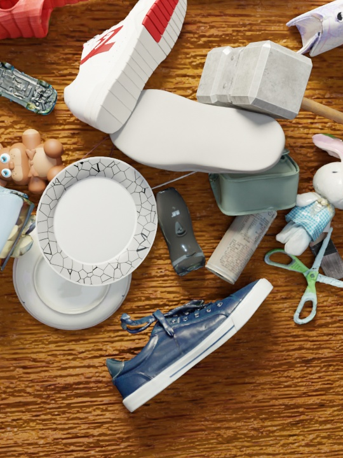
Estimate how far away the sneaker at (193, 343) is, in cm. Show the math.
Edge pixels: (118, 390), (265, 278)
Physical size across the line of sight ≈ 28.8 cm
Apparent size = √((265 − 118)² + (390 − 278)²) = 185 px
Focal length ≈ 580 px
Distance = focal length × physical size / apparent size = 580 × 28.8 / 185 = 90.3 cm
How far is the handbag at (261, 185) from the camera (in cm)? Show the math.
Edge pixels: (215, 198), (299, 171)
Physical size across the line of sight ≈ 13.4 cm
Apparent size = √((299 − 215)² + (198 − 171)²) = 88 px
Distance = focal length × physical size / apparent size = 580 × 13.4 / 88 = 88.3 cm
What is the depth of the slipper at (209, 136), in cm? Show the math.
Edge pixels: (127, 121), (279, 157)
Physical size across the line of sight ≈ 22.8 cm
Apparent size = √((279 − 127)² + (157 − 121)²) = 156 px
Distance = focal length × physical size / apparent size = 580 × 22.8 / 156 = 84.8 cm
